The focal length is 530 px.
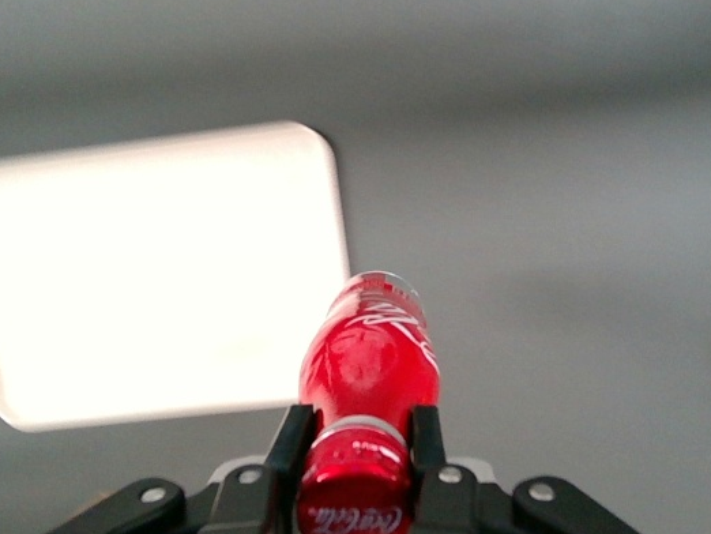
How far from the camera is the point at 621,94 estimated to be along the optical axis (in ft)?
1.52

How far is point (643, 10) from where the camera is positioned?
452 mm

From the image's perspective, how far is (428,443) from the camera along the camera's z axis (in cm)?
12.4

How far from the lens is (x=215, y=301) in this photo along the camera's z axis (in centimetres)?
52.0

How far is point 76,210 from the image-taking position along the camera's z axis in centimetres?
52.0

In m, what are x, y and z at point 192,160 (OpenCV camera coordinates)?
(-0.153, -0.101, 0.504)

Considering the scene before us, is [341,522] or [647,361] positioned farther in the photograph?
[647,361]

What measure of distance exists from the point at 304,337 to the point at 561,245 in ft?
0.86

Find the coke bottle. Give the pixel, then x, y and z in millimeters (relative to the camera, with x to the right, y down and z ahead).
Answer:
(365, 361), at (3, 28, 154)

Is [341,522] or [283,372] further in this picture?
[283,372]

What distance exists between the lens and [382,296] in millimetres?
202

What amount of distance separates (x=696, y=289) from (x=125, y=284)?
1.811 feet

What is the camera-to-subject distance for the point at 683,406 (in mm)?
497

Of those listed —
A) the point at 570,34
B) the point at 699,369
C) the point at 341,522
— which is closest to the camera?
the point at 341,522

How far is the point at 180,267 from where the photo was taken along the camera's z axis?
518mm

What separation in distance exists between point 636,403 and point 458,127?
322mm

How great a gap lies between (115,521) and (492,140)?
1.469ft

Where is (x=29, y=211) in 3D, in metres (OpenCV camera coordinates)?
(-0.316, -0.054, 0.525)

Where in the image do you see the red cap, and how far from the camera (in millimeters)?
(352, 522), 113 millimeters
